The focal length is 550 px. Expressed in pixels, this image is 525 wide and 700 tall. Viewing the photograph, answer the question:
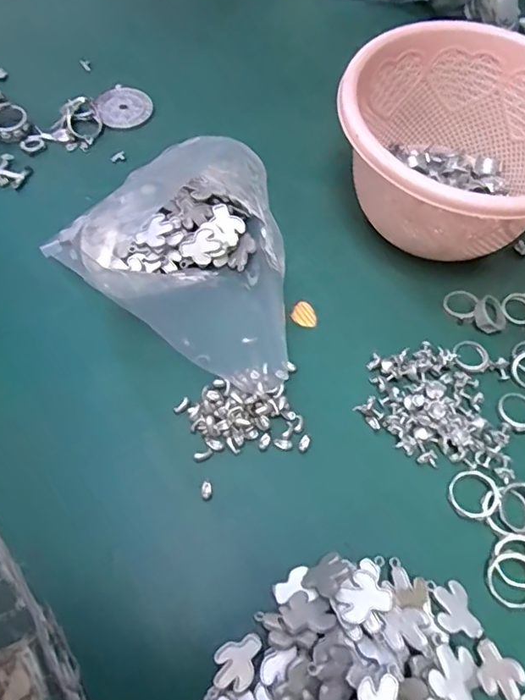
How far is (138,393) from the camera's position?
1.026 ft

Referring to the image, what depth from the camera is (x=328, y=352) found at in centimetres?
32.7

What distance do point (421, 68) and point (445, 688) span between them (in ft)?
1.142

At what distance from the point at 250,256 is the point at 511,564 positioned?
0.220 meters

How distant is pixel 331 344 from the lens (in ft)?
1.080

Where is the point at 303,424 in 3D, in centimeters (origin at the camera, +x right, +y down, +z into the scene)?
(2.3, 4.0, 30.2)

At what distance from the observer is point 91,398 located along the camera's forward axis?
315 millimetres

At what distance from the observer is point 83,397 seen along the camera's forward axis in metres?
0.315

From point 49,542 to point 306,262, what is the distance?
215 millimetres

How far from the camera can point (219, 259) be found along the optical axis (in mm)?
348

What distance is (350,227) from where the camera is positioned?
365 millimetres

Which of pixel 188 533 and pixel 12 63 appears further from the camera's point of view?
pixel 12 63

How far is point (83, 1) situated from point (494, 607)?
809 mm

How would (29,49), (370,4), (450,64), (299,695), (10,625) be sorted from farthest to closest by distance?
(29,49), (370,4), (450,64), (10,625), (299,695)

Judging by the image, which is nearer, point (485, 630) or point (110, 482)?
point (485, 630)

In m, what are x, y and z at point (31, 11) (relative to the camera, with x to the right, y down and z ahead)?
(-0.293, -0.432, 0.682)

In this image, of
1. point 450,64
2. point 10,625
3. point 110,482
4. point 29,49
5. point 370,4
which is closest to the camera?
point 10,625

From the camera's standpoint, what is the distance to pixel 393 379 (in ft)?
1.023

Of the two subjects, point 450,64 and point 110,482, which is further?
point 450,64

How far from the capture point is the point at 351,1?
485 mm

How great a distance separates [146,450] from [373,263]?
183 millimetres

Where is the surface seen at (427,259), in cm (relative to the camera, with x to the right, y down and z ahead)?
(10.6, -5.9, 34.8)
